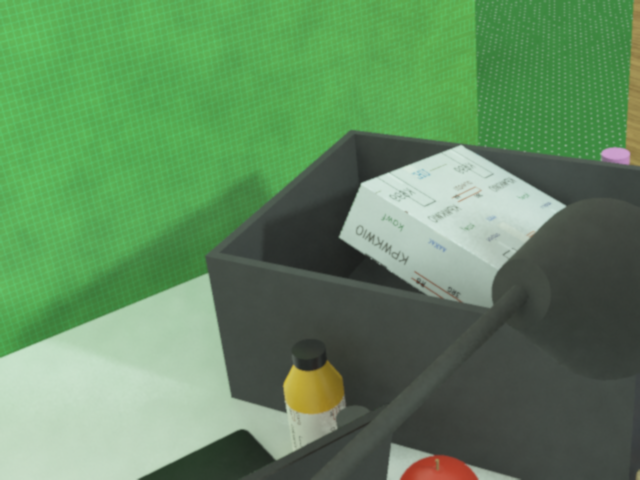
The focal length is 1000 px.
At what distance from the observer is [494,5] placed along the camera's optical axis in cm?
458.4

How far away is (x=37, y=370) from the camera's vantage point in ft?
3.605

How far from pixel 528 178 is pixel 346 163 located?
20.9 cm

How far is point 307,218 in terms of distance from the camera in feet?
3.551

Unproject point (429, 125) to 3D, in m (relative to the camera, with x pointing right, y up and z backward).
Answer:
(0.157, 0.164, -1.431)

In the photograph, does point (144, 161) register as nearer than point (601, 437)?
No

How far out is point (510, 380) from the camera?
0.830 metres

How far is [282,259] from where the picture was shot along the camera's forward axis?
1.049m

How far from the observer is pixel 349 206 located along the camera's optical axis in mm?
1167

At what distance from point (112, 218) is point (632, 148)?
0.870 m

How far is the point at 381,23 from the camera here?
1317 millimetres

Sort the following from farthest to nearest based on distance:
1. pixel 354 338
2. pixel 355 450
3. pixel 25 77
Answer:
pixel 25 77 → pixel 354 338 → pixel 355 450

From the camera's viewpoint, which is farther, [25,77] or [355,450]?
[25,77]

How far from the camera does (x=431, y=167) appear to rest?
1.002 metres

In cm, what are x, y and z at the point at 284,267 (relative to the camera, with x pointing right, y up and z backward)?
(-3.2, -2.5, -90.5)

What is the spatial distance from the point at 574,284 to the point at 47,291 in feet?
2.574

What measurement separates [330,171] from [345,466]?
0.642 metres
